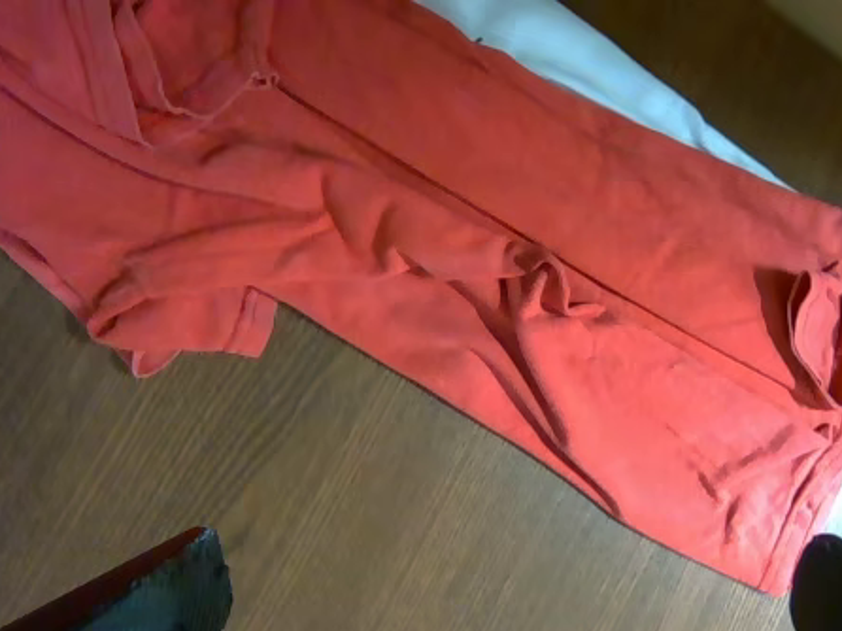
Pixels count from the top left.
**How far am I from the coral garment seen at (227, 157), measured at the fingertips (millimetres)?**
roughly 246 mm

